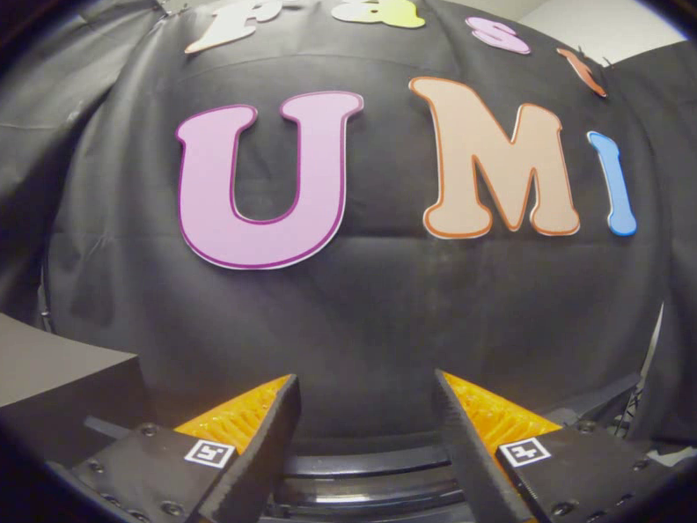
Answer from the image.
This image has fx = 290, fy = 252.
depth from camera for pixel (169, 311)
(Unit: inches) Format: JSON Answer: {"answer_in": 15.8}
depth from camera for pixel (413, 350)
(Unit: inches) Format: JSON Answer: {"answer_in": 15.9}
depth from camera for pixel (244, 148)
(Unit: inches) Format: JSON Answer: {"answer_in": 15.8}
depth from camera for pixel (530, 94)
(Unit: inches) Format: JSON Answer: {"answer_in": 16.4}
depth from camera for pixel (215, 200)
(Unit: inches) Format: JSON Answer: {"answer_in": 15.9}
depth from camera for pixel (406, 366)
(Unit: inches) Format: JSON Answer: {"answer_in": 15.9}
